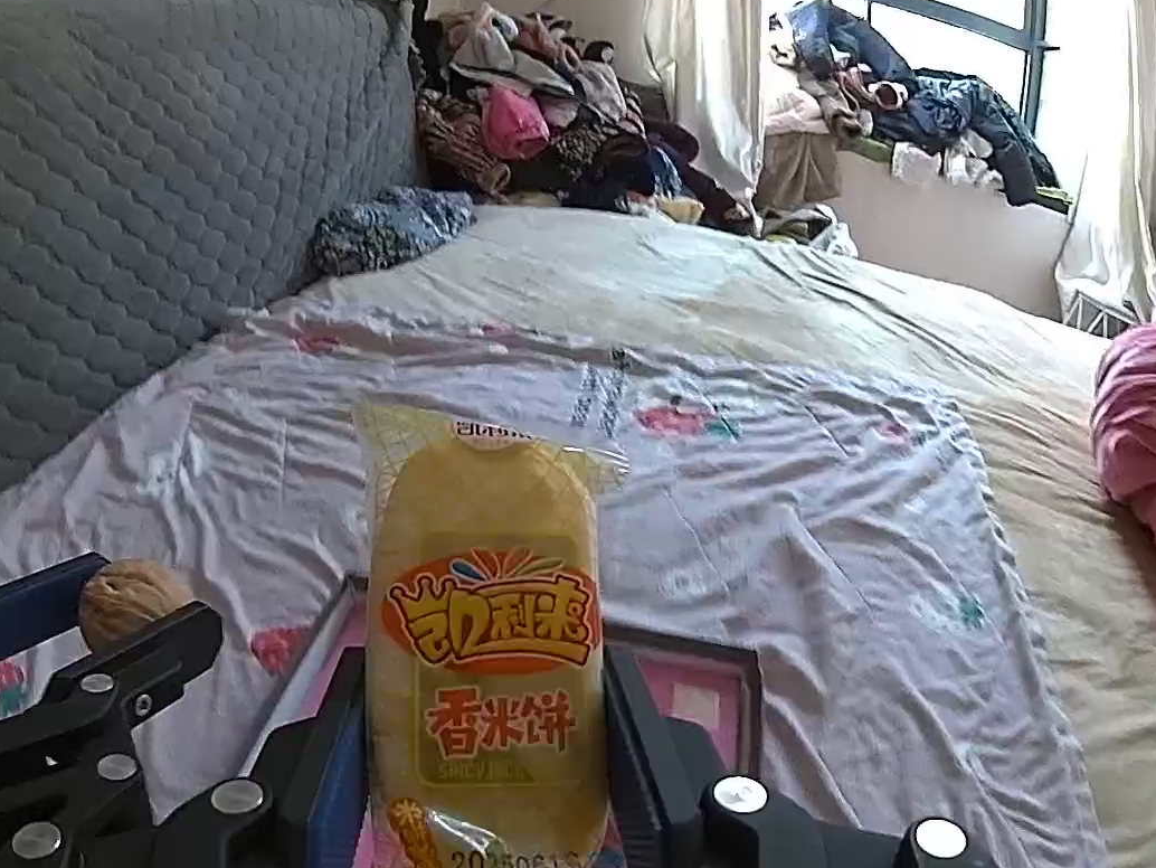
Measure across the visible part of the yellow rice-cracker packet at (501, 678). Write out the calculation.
Real size ≈ 3.7 cm
Opposite edges: (367, 677), (601, 679)
Size in the image = √((601 - 367)² + (679 - 677)²) = 234 px
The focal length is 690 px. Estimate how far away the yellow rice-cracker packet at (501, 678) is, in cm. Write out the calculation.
Distance = focal length × real size / size in the image = 690 × 3.7 / 234 = 10.9 cm
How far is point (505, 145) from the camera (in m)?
1.54
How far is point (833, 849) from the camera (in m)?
0.07
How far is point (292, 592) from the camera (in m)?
0.53
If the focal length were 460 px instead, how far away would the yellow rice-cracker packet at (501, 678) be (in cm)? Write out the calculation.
Distance = focal length × real size / size in the image = 460 × 3.7 / 234 = 7.3 cm
